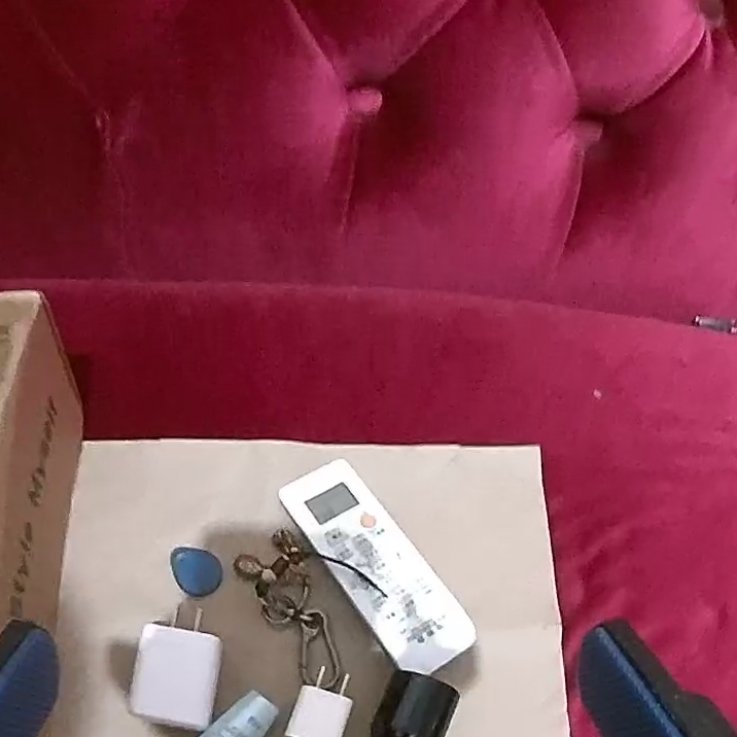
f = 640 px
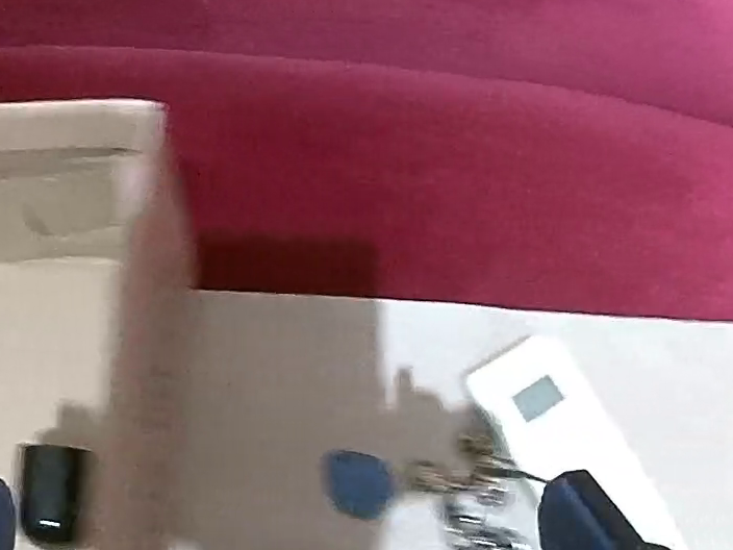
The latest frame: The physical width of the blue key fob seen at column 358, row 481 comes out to 30 millimeters.
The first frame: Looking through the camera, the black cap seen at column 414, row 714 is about 292 millimeters away.
